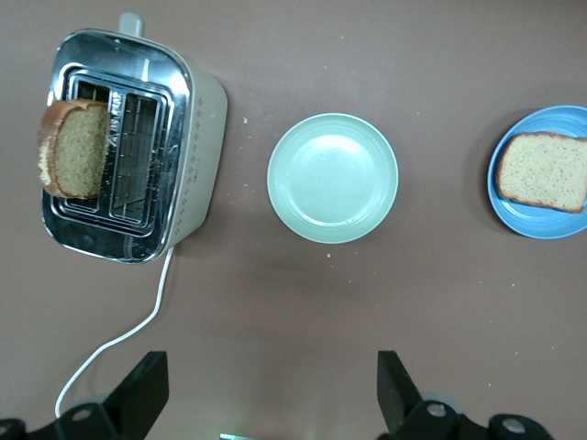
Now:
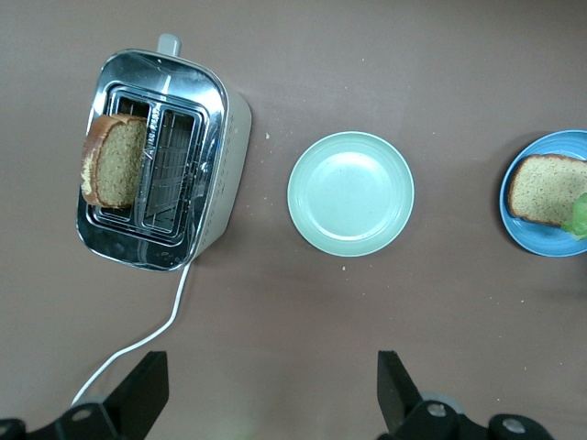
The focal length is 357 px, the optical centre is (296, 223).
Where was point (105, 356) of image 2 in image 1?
[90, 349]
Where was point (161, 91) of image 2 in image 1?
[121, 73]
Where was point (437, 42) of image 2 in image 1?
[420, 16]
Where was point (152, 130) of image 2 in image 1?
[114, 116]
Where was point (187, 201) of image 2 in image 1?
[155, 189]
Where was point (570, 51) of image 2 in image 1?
[560, 21]
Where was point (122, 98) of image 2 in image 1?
[81, 82]
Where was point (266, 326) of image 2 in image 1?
[251, 316]
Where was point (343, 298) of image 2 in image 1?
[329, 286]
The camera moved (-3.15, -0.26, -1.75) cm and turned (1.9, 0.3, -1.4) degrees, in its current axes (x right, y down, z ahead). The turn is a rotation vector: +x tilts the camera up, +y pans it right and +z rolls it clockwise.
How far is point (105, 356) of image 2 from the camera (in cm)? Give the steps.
Same point in image 1: (90, 349)
Lens distortion: small
Without the rotation = (90, 349) rotated by (-1.9, -0.3, 1.4) degrees = (82, 358)
Shift in x = 82 - 105 = -23 px
Pixels from centre = 82 - 296 = -214 px
Depth = (focal length · move right - pixels from centre · move ahead) / shift = (357 · (-3.15) - (-214) · (-1.75)) / (-23) = (-1124.55 - 374.5) / (-23) = -1499.05 / (-23) = 65.2 cm
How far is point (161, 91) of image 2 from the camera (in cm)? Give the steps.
Same point in image 1: (121, 73)
Lens distortion: small
Without the rotation = (121, 73) rotated by (-1.9, -0.3, 1.4) degrees = (125, 82)
Shift in x = 125 - 161 = -36 px
Pixels from centre = 125 - 296 = -171 px
Depth = (focal length · move right - pixels from centre · move ahead) / shift = (357 · (-3.15) - (-171) · (-1.75)) / (-36) = (-1124.55 - 299.25) / (-36) = -1423.8 / (-36) = 39.5 cm
